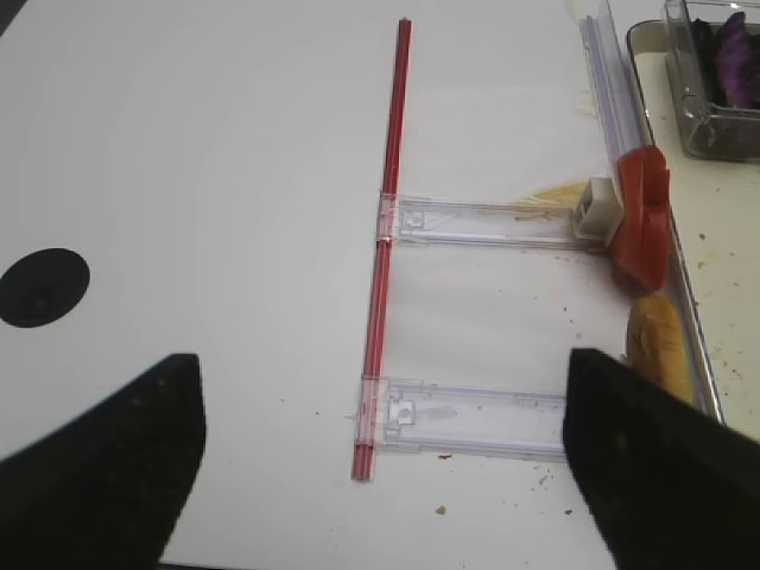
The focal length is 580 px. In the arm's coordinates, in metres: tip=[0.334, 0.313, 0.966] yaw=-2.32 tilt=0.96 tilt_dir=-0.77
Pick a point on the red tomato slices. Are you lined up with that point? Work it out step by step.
Red tomato slices: at (641, 213)
Going straight down, the gripper lands at: (372, 541)
Offset right in the picture ≈ 0.155 m
Offset up in the picture ≈ 0.163 m
Picture right, in the arm's axes = (cos(yaw), sin(yaw)) = (cos(-2.32), sin(-2.32)) = (-0.681, -0.732)
Picture up, in the arm's axes = (-sin(yaw), cos(yaw)) = (0.732, -0.681)
Move = offset right × picture right + offset up × picture up = 0.155 × (-0.681, -0.732) + 0.163 × (0.732, -0.681) = (0.014, -0.224) m
Target = tip + move = (0.334, 0.313) + (0.014, -0.224) = (0.348, 0.089) m
Distance to move = √(0.014² + (-0.224)²) = 0.224 m
Lined up (within 0.02 m)? 0.224 ≥ 0.02, so no
